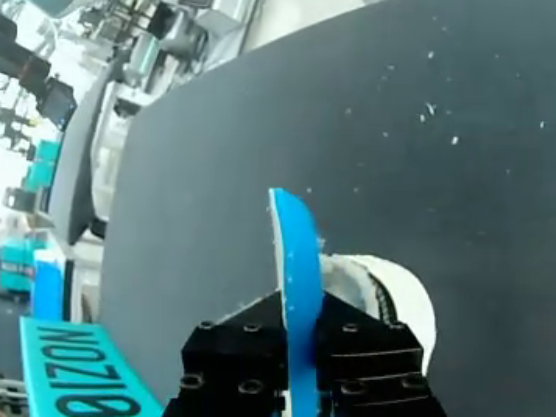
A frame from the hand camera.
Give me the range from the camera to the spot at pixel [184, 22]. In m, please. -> Roughly 1.899 metres.
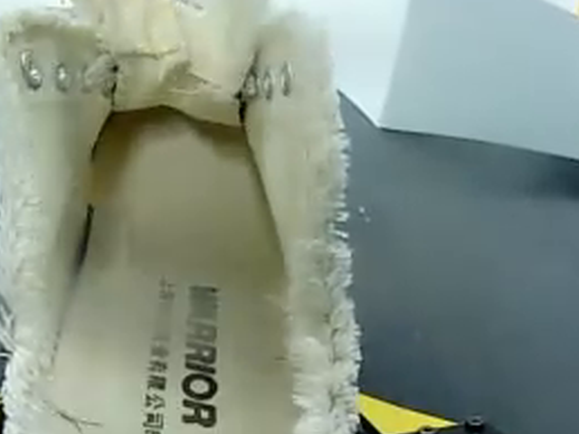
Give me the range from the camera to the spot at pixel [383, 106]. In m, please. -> Roughly 0.354 metres.
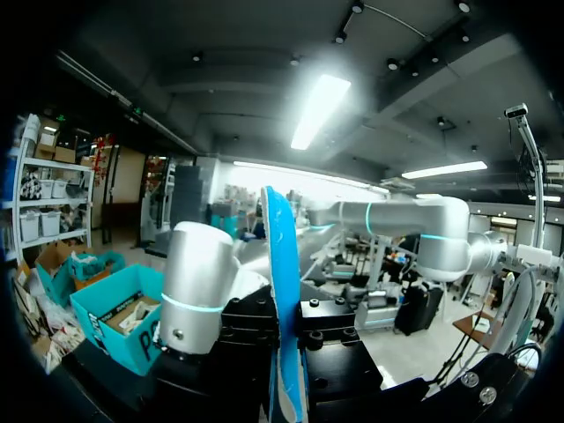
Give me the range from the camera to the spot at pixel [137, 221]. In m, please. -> Roughly 3.298 metres.
